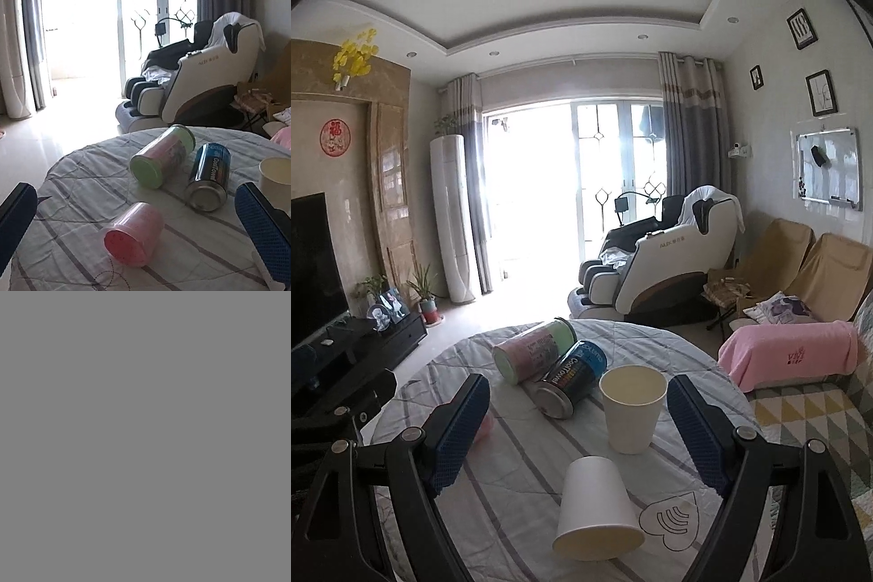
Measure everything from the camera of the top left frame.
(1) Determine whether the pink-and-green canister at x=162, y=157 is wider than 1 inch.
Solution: yes
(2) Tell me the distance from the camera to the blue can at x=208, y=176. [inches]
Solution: 12.6 inches
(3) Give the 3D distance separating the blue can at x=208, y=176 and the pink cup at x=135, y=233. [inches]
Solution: 5.5 inches
